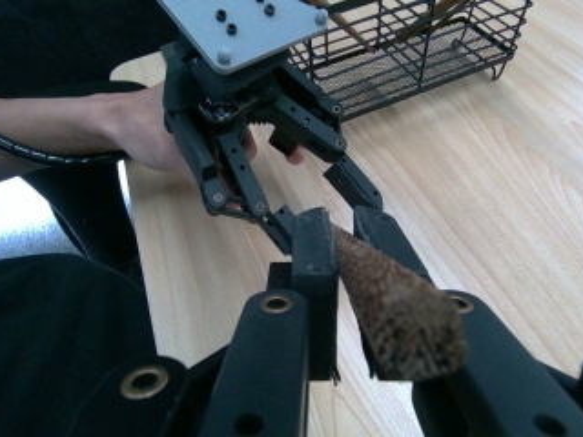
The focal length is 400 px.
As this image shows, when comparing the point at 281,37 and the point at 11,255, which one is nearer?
the point at 281,37

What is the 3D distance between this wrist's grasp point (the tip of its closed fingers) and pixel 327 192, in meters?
0.22

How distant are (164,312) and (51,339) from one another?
88 millimetres

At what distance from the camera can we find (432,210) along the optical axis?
0.31m

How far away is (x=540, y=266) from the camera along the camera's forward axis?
0.27 m

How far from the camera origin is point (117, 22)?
1.09 metres

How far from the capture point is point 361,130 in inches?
14.57

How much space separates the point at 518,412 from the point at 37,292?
35.9cm

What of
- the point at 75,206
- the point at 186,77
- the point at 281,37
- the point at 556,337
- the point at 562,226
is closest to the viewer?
the point at 281,37

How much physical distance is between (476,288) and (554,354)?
58mm

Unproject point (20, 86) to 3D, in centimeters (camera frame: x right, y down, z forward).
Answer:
(-74.6, -36.5, 111.2)

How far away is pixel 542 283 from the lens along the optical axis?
0.26m

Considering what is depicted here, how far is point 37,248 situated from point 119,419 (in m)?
1.30

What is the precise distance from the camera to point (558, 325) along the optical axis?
24.4cm

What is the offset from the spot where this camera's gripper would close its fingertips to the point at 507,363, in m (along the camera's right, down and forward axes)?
(0.019, 0.015, -0.055)

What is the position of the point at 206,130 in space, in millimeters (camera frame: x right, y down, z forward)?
(-47, -49, 222)

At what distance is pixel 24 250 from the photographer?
115.2 cm

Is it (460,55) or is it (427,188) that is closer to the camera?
(427,188)

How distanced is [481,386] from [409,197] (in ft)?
0.91

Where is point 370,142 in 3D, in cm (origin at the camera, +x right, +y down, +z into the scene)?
(7.3, -6.9, 35.9)

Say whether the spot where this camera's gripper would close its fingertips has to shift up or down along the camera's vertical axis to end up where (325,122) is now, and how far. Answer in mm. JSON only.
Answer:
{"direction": "up", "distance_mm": 65}

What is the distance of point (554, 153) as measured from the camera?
1.059 ft

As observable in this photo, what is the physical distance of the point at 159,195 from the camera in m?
0.36

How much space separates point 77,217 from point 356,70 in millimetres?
361

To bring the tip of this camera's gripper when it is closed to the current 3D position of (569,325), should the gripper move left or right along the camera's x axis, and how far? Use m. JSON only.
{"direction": "right", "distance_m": 0.163}

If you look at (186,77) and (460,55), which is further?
(460,55)

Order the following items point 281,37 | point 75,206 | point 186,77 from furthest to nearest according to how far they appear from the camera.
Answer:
point 75,206, point 186,77, point 281,37
